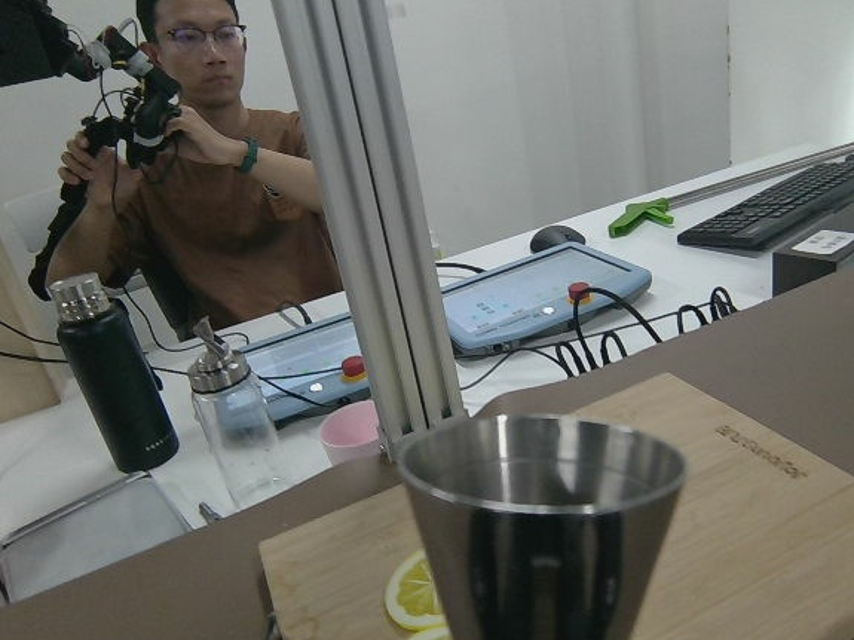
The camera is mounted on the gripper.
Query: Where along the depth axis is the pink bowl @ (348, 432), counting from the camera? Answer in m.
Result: 0.649 m.
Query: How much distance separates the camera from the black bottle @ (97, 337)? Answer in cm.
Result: 71.5 cm.
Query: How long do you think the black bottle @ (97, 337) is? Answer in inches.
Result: 8.9 in.
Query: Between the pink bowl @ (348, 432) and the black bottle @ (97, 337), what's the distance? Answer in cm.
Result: 29.4 cm.
